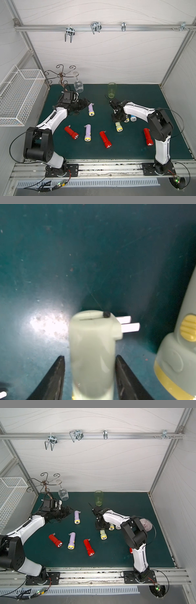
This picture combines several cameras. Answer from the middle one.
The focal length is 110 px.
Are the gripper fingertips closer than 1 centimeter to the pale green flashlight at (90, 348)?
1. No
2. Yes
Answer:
1
